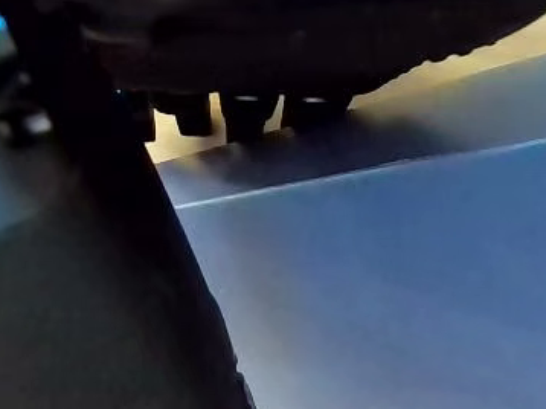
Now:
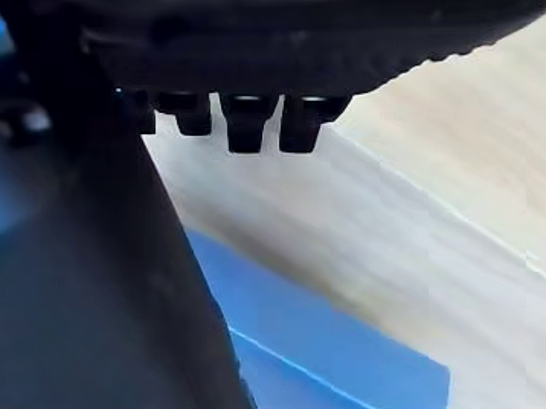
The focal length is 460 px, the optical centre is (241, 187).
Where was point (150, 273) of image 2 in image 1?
on the gripper
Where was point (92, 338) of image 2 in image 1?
on the gripper
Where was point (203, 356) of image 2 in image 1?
on the gripper
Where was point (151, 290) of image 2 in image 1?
on the gripper
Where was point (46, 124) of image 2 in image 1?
on the gripper
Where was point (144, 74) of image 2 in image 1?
on the gripper
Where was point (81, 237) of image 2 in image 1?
on the gripper
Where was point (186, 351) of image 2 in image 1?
on the gripper
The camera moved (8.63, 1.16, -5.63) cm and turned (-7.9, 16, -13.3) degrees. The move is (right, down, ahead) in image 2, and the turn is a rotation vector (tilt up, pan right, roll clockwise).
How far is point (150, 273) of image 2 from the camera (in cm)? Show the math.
Match in image 1: it moves with the camera, so can't triangulate
Depth by eye ≈ 6.0 cm
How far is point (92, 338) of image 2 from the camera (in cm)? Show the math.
Match in image 1: it moves with the camera, so can't triangulate
Depth by eye ≈ 5.6 cm
